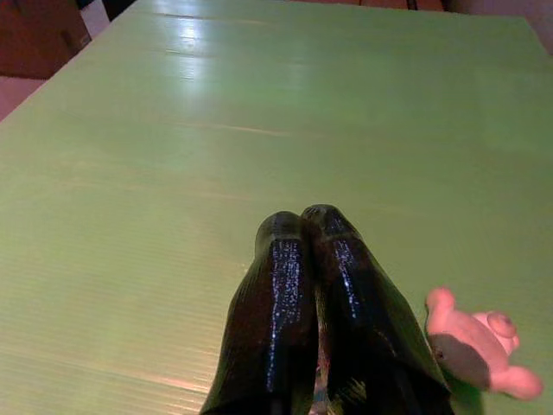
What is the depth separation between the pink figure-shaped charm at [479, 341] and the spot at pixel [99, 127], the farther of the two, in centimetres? approx. 11.1cm
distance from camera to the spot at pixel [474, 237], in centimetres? approx. 20.1cm
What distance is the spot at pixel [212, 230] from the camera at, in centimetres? approx. 20.4cm
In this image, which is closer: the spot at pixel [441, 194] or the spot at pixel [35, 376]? the spot at pixel [35, 376]
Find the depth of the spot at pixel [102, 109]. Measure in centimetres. approx. 28.3cm
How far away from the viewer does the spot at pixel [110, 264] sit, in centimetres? approx. 19.1cm
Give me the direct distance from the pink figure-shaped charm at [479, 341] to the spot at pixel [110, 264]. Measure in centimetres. approx. 18.8cm
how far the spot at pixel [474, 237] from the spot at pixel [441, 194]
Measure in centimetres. approx. 3.4cm
